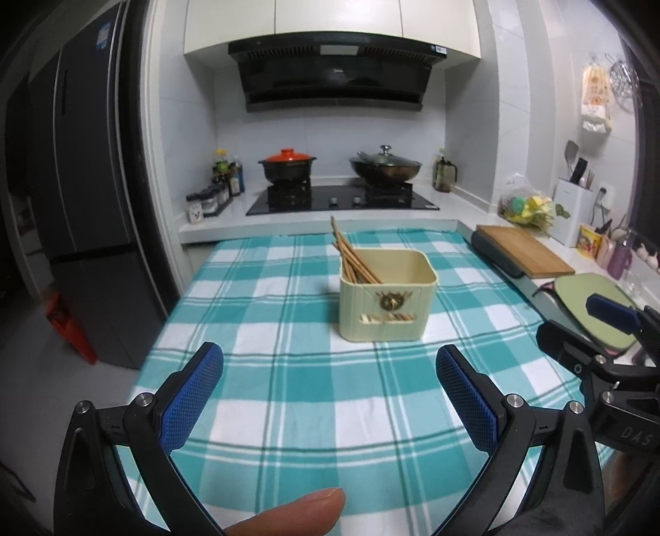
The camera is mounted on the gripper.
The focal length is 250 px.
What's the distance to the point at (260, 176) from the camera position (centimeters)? Close to 126.8 centimetres.
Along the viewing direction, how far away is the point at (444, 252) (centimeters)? Approximately 72.8 centimetres.
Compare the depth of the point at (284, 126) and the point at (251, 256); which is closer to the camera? Should be the point at (251, 256).
